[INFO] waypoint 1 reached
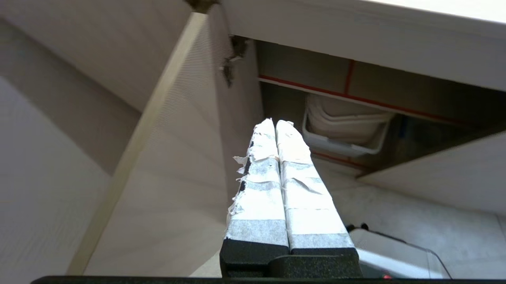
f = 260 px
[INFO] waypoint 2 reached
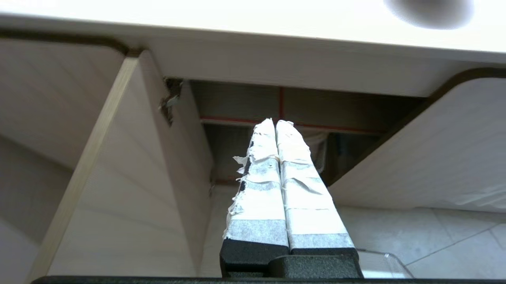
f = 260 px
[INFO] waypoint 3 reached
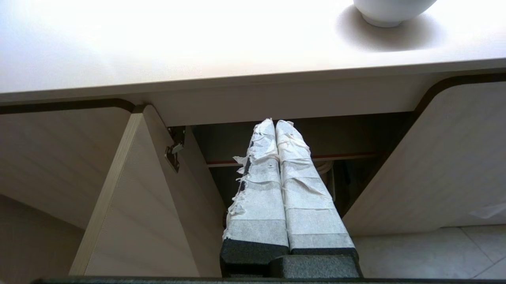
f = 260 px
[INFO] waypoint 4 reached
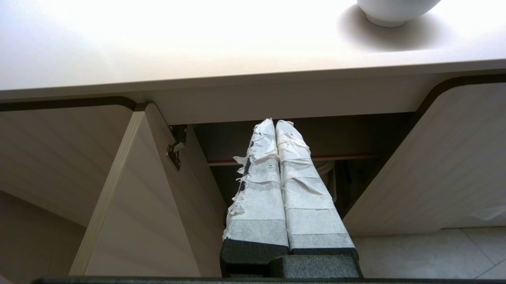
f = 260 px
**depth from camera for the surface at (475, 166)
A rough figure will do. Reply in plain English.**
The camera depth at the surface at (475, 166) is 20 inches.

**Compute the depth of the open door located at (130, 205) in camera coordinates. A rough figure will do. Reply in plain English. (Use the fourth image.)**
Seen from the camera, the open door located at (130, 205) lies at a depth of 12 inches.

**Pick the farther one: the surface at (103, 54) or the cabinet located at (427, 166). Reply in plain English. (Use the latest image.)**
Between the surface at (103, 54) and the cabinet located at (427, 166), the more distant from the lens is the cabinet located at (427, 166).

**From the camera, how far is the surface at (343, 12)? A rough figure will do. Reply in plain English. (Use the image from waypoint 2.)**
Seen from the camera, the surface at (343, 12) lies at a depth of 11 inches.

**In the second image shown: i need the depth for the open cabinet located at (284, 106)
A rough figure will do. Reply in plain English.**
From the lens, the open cabinet located at (284, 106) is about 28 inches away.

